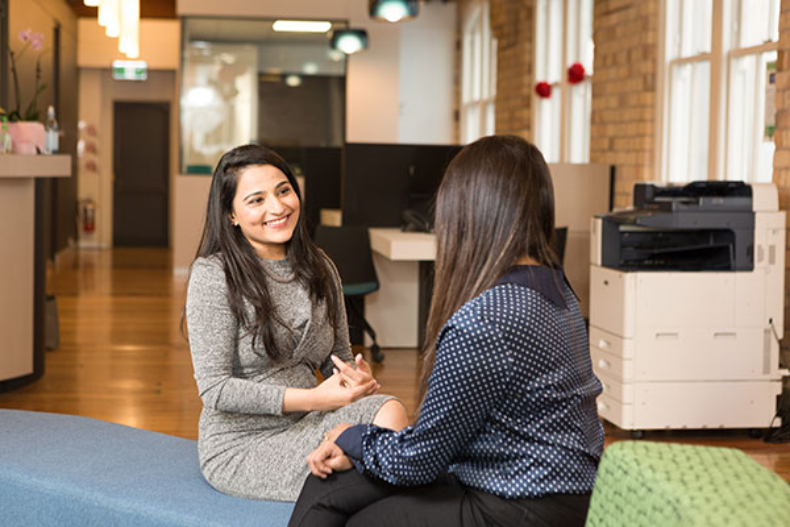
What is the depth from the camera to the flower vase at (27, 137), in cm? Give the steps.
Edge pixels: (7, 130), (45, 130)
Actual span across the line of sight ≈ 20.5 cm
Span in the image = 45 − 7 = 38 px
Focal length ≈ 1040 px
Depth = focal length × actual span ÷ span in the image = 1040 × 20.5 ÷ 38 = 561.1 cm
